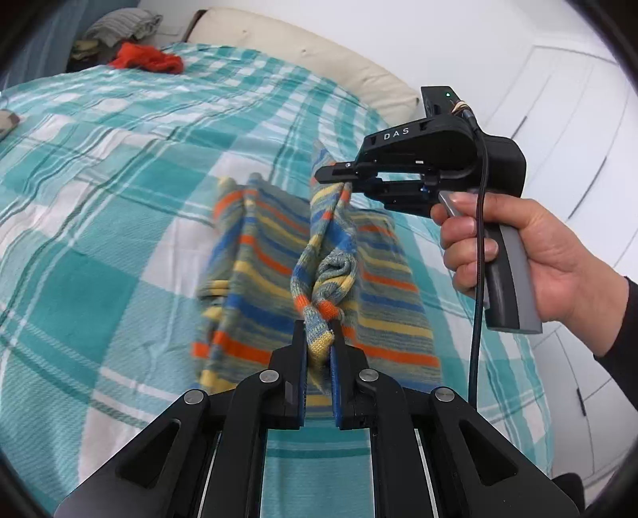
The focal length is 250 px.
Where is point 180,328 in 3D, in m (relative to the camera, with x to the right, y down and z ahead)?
(-0.092, 0.043, 0.145)

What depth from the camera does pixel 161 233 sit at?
0.18 metres

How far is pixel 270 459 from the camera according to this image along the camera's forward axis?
11.0cm

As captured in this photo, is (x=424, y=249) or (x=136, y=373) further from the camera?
(x=424, y=249)

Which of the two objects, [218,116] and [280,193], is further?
[218,116]

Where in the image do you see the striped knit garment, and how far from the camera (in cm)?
(255, 287), 18.1 cm

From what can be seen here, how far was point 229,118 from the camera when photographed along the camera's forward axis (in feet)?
1.53

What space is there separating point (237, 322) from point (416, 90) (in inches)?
73.98

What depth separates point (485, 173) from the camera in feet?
0.42

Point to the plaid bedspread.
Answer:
[100, 199]

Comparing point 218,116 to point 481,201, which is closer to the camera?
point 481,201

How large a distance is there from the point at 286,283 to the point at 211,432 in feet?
0.49

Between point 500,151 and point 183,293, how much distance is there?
25.4cm

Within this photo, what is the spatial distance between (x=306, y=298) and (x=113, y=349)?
0.420ft

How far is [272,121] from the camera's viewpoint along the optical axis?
2.092 ft

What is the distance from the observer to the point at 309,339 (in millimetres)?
104

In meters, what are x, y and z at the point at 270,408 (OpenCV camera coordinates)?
(-0.014, 0.045, 0.067)

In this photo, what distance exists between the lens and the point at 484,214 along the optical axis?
5.46 inches

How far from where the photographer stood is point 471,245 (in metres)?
0.14
